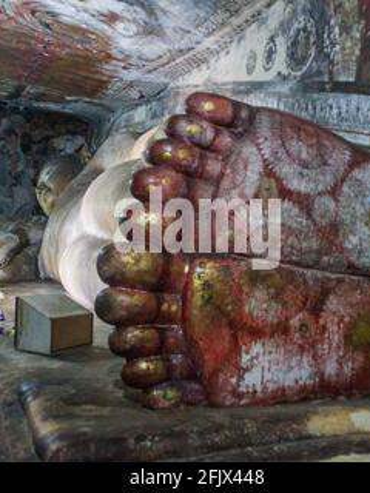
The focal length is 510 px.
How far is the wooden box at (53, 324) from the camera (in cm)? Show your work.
Edges: (14, 324), (93, 324)
Actual span ≈ 29.7 cm
Span in pixels = 93 − 14 = 79 px
Distance from the camera = focal length × actual span / span in pixels = 510 × 29.7 / 79 = 191.7 cm
